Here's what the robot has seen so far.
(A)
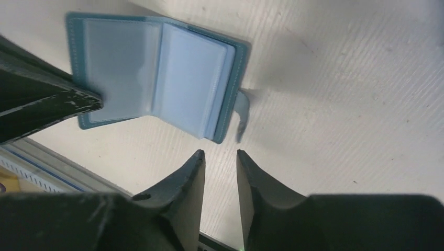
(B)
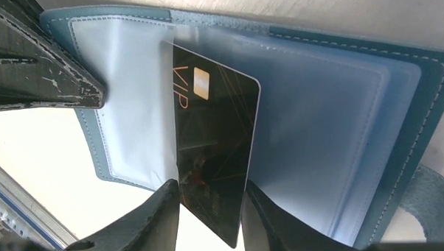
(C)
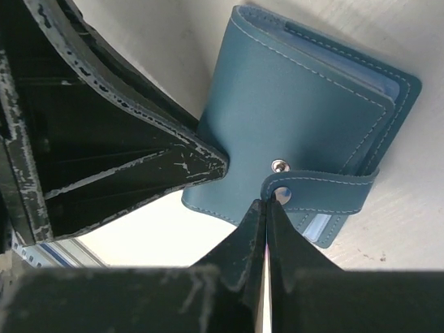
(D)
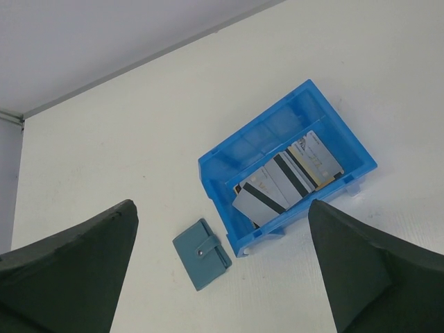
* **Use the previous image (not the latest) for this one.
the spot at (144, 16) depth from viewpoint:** 170 millimetres.
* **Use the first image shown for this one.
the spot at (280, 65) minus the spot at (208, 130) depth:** -40 millimetres.
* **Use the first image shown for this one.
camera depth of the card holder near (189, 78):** 209 millimetres.
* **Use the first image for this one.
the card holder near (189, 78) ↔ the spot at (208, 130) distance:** 54 millimetres.
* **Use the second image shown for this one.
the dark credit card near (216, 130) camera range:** 135 millimetres.
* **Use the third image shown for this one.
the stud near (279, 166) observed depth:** 149 millimetres.
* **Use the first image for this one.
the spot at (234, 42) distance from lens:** 191 millimetres.
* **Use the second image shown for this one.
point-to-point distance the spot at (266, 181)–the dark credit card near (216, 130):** 37 millimetres.
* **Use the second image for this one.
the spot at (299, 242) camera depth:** 75 millimetres.
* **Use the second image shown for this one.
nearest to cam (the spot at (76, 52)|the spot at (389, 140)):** The spot at (389, 140).
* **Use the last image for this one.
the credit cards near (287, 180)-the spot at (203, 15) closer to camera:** The credit cards near (287, 180).
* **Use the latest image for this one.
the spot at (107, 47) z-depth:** 709 millimetres.
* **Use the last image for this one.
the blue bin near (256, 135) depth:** 463 millimetres.
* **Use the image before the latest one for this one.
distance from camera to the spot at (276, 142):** 144 millimetres.
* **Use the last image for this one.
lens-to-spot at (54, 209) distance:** 780 millimetres.
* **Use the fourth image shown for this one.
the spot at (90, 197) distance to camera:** 724 millimetres.
